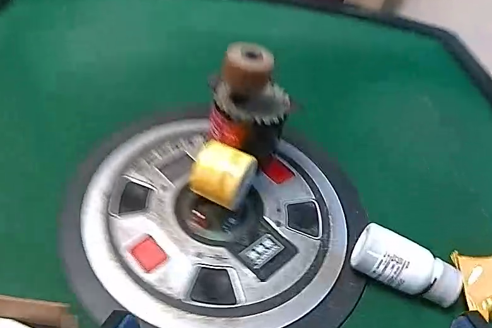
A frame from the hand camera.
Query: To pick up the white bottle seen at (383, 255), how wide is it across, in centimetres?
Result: 3.3 cm
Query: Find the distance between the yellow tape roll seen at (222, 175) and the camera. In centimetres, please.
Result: 25.2 cm
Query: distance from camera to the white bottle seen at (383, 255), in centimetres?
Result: 24.9 cm
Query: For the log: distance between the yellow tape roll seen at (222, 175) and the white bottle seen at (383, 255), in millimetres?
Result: 119 mm
